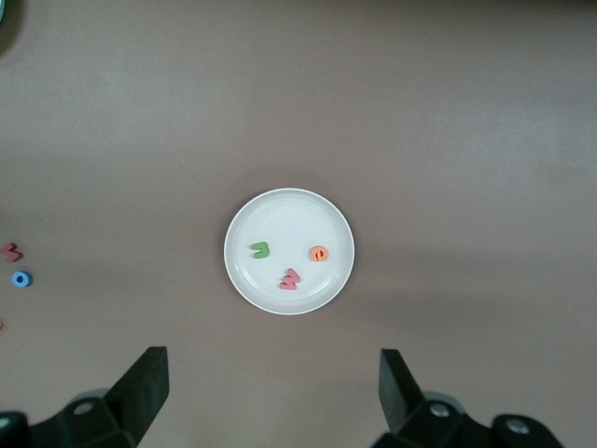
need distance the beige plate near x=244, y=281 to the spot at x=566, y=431 25 inches
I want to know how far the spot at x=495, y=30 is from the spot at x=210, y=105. 17 inches
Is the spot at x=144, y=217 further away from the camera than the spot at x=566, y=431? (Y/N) N
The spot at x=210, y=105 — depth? 21 inches
